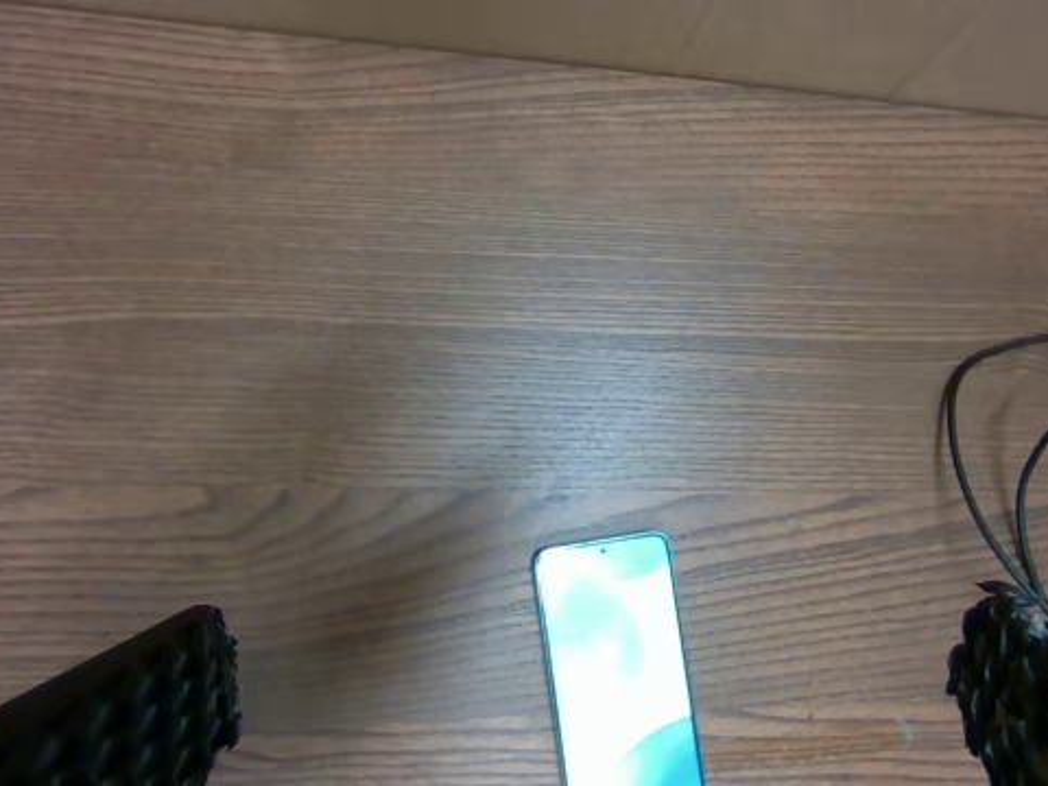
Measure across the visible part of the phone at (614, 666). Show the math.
Real size ≈ 7.4 cm
Opposite edges: (550, 676), (684, 657)
Size in the image = sqrt((684 - 550)^2 + (676 - 657)^2) = 135 px
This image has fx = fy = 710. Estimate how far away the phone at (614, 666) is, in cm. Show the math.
Distance from the camera = focal length * real size / size in the image = 710 * 7.4 / 135 = 38.9 cm
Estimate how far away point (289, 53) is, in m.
0.399
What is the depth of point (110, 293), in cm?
36.8
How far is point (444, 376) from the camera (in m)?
0.393
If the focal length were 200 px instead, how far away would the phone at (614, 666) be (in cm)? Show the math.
Distance from the camera = focal length * real size / size in the image = 200 * 7.4 / 135 = 11.0 cm
